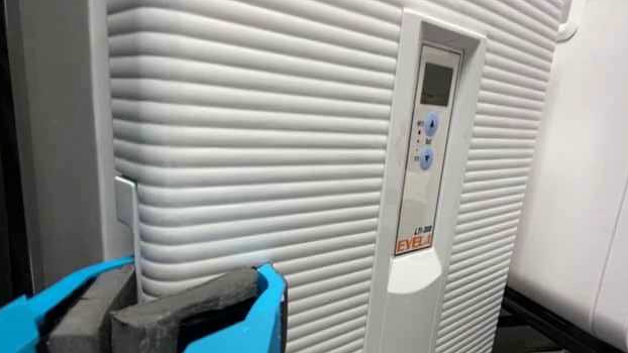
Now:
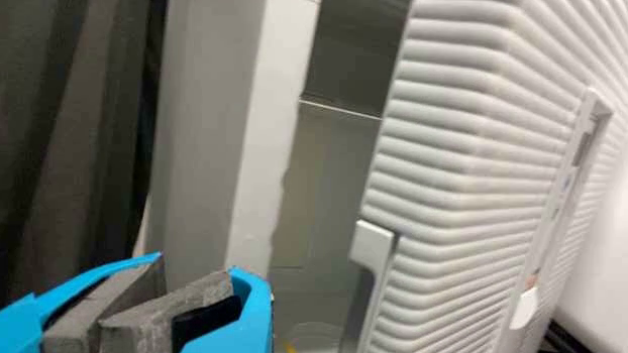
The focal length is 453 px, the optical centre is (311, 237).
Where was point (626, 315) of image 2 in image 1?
[587, 268]
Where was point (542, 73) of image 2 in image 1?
out of view
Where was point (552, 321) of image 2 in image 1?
[506, 287]
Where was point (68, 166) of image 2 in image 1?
out of view
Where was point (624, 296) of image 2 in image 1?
[581, 248]
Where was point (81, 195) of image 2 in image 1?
out of view
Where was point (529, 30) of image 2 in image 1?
out of view
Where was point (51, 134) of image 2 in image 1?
out of view
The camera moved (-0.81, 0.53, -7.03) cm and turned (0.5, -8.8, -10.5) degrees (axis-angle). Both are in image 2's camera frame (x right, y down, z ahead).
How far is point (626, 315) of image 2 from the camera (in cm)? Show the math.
Same point in image 1: (587, 268)
Lens distortion: small
Without the rotation = (587, 268) rotated by (-0.5, 8.8, 10.5) degrees = (681, 338)
Parallax in x = 681 - 626 = 55 px
Pixels from centre = 681 - 311 = 370 px
Depth = (focal length * move right - pixels from centre * move ahead) / parallax = (453 * (-0.81) - 370 * (-7.03)) / 55 = (-366.93 - (-2601.1)) / 55 = 2234.17 / 55 = 40.6 cm
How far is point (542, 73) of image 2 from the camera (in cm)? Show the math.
Same point in image 1: out of view, so can't triangulate
Depth: about 18.6 cm
